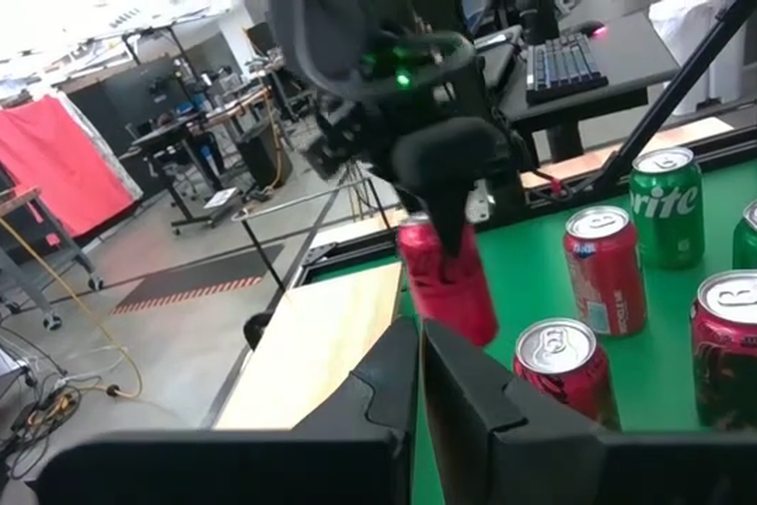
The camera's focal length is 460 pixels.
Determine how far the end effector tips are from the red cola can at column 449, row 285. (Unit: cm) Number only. 26.2
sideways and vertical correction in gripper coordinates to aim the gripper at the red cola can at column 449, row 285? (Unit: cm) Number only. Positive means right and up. [4.7, -9.1]
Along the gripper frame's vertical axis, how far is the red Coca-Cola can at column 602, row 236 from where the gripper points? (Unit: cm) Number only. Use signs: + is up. -6.5
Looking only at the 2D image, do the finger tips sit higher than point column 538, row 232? no
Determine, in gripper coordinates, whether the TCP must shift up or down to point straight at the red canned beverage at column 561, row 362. down
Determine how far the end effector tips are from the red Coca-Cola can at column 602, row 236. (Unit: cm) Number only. 35.3
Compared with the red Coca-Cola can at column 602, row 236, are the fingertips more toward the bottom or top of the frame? bottom
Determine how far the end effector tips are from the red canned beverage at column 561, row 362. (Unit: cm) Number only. 23.0
